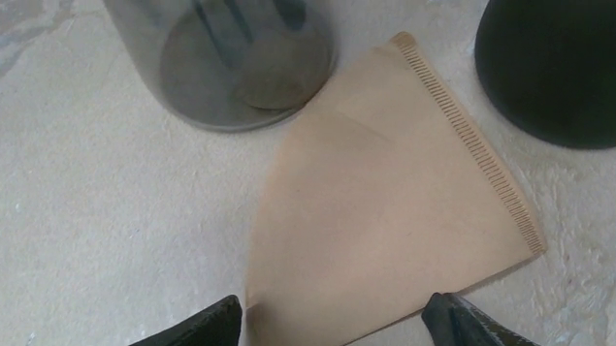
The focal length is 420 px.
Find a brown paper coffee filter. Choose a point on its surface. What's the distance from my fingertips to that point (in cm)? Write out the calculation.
Where the fingertips would meet: pixel (342, 301), depth ≈ 14.8 cm
Brown paper coffee filter: pixel (397, 219), depth ≈ 16.6 cm
Forward = object depth - fingertip depth = 16.6 - 14.8 = 1.8 cm
Right of the fingertips ≈ 2.1 cm
Down from the fingertips ≈ -3.0 cm
Total distance = sqrt(forward^2 + right^2 + down^2) = sqrt(1.8^2 + 2.1^2 + (-3.0)^2) = 4.1 cm
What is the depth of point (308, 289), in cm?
15.8
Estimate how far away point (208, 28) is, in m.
0.153
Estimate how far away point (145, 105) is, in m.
0.191
